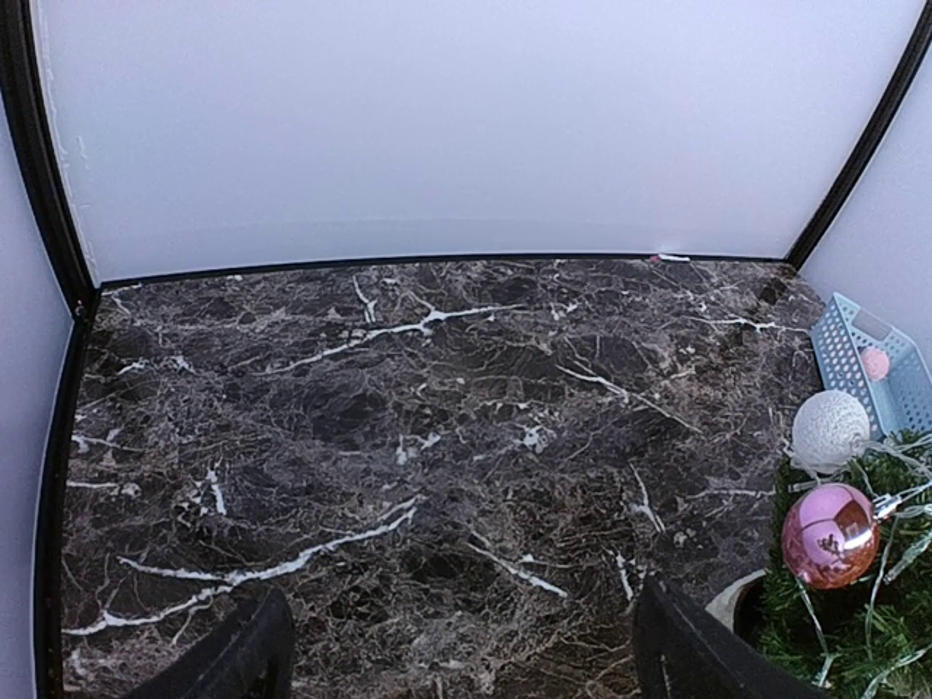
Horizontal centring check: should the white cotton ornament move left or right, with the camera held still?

left

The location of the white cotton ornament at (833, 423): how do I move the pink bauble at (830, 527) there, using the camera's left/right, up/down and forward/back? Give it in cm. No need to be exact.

right by 6 centimeters, then up by 3 centimeters, then forward by 7 centimeters

